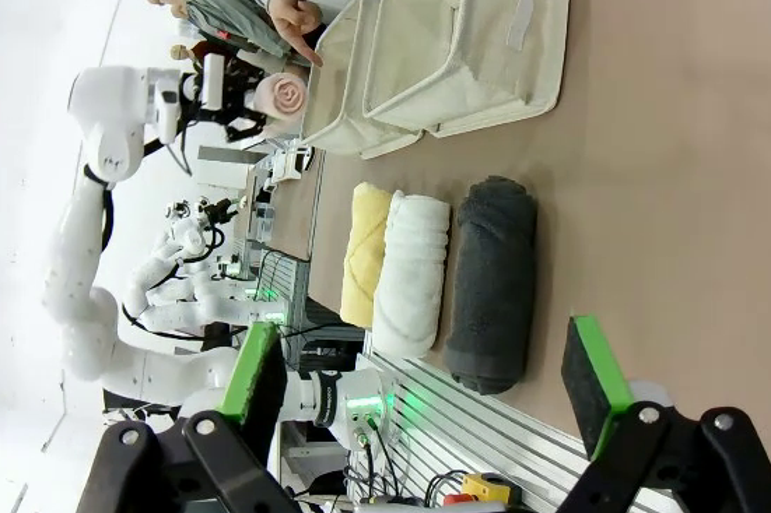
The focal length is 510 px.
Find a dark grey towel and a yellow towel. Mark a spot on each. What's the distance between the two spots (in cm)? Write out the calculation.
Dark grey towel: pixel (486, 344), depth ~ 46.1 cm
Yellow towel: pixel (371, 203), depth ~ 78.5 cm
Difference in the image plane ~ 19.5 cm
Depth difference = 78.5 - 46.1 = 32.4 cm
Straight-line distance = sqrt(difference in the image plane**2 + depth difference**2) = sqrt(19.5**2 + 32.4**2) = 37.8 cm
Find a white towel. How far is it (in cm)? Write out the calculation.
Pixel: (412, 277)
Edge pixels: (400, 357), (420, 196)
Apparent size = sqrt((420 - 400)**2 + (357 - 196)**2) = 162 px
Actual size ~ 20.7 cm
Depth = focal length * actual size / apparent size = 510 * 20.7 / 162 = 65.2 cm
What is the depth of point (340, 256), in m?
1.06
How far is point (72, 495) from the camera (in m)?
2.72
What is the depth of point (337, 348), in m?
2.26
